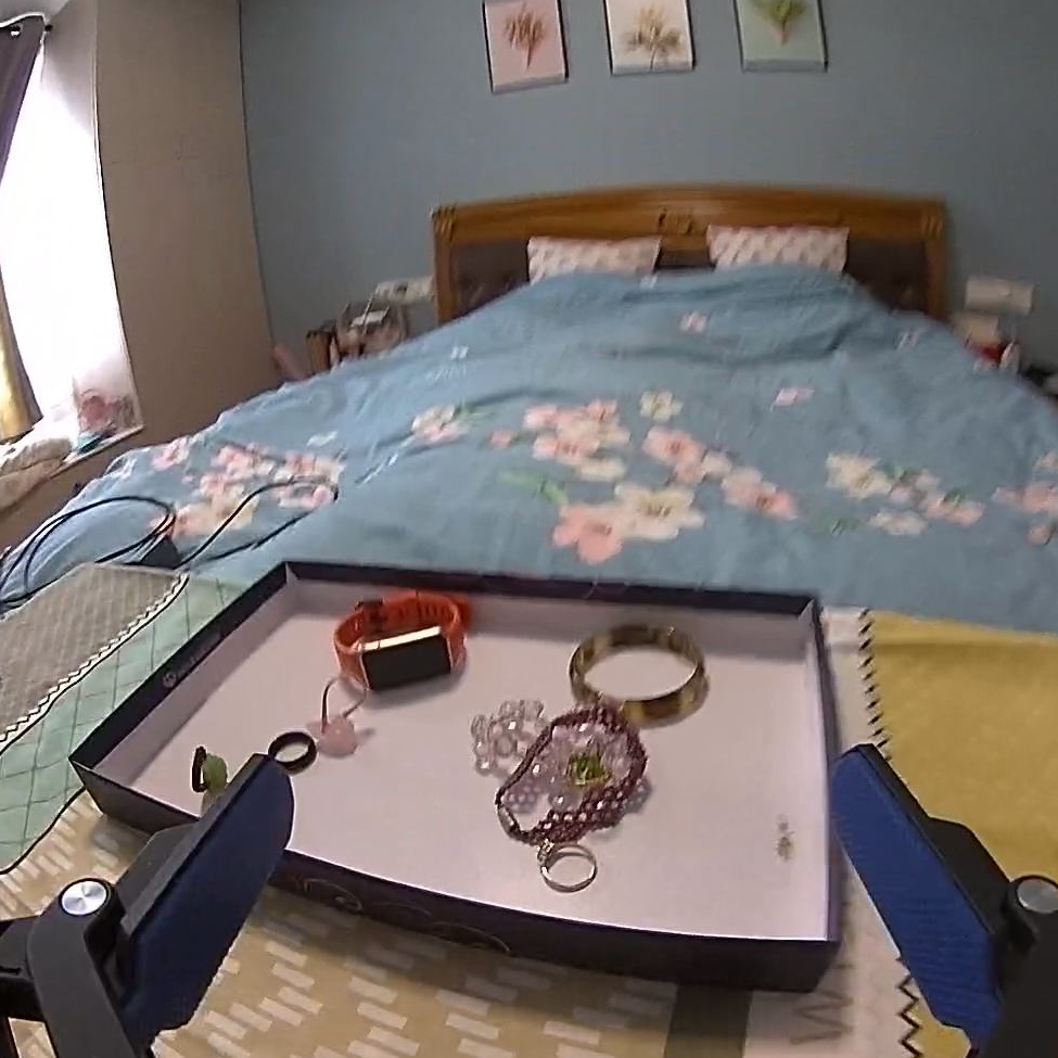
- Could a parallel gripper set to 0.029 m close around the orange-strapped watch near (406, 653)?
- No
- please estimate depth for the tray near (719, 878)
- 20.7 cm
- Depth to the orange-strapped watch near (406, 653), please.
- 30.6 cm
